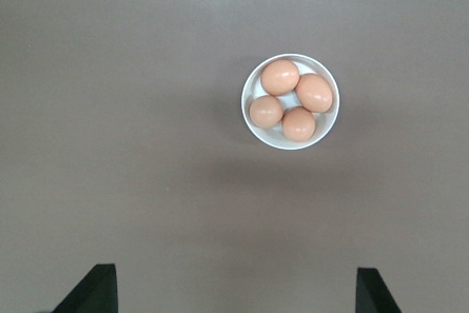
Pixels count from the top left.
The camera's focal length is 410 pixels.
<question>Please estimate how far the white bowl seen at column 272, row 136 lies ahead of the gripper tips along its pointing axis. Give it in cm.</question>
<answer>35.4 centimetres.</answer>
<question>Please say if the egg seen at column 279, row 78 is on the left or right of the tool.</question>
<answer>Right, I think.</answer>
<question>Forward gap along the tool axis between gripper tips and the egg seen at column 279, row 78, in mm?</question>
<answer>Looks like 339 millimetres.</answer>
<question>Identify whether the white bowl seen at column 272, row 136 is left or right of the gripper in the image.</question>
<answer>It's right for the white bowl seen at column 272, row 136.</answer>
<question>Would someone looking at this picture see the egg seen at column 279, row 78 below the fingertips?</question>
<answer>No.</answer>
